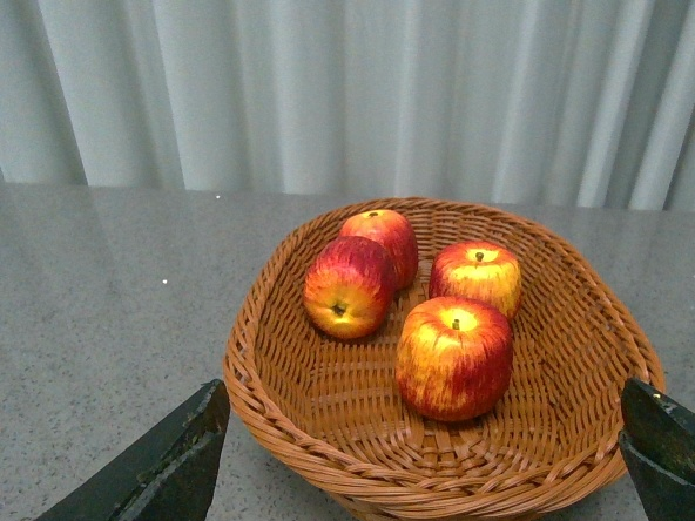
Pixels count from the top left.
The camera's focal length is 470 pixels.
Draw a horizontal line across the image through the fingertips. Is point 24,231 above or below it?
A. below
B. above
B.
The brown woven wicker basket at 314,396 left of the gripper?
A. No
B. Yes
B.
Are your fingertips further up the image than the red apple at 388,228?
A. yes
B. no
B.
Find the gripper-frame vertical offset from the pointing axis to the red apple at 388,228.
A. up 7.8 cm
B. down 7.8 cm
B.
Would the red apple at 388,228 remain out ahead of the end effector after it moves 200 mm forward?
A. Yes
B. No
A.
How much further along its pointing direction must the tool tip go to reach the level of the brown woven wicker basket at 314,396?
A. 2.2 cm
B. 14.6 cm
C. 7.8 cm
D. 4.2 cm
B.
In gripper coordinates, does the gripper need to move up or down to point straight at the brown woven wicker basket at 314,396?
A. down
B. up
A.
